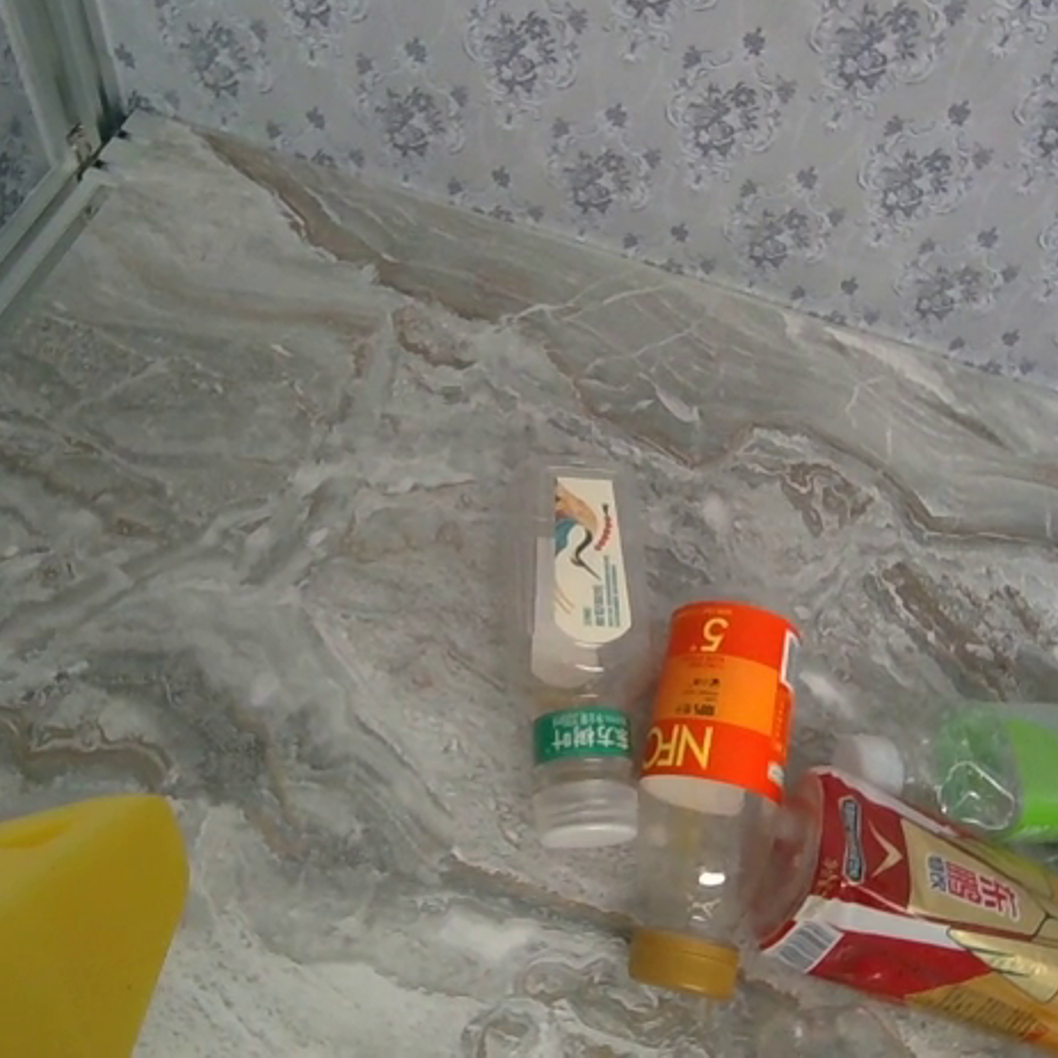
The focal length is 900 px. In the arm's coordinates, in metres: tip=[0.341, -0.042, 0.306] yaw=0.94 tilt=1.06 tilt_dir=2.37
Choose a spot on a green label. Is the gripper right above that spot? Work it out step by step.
Green label: at (581, 732)
Spot straight below the gripper: (427, 1036)
Offset right in the image ≈ 0.044 m
Offset up in the image ≈ 0.103 m
Image right, in the arm's axes = (cos(yaw), sin(yaw)) = (cos(0.94), sin(0.94)) = (0.590, 0.808)
Image up, in the arm's axes = (-sin(yaw), cos(yaw)) = (-0.808, 0.590)
Move = offset right × image right + offset up × image up = 0.044 × (0.590, 0.808) + 0.103 × (-0.808, 0.590) = (-0.057, 0.096) m
Goal = tip + move = (0.341, -0.042) + (-0.057, 0.096) = (0.284, 0.054) m
Distance to move = √((-0.057)² + 0.096²) = 0.112 m
Lined up (within 0.02 m)? 0.112 ≥ 0.02, so no
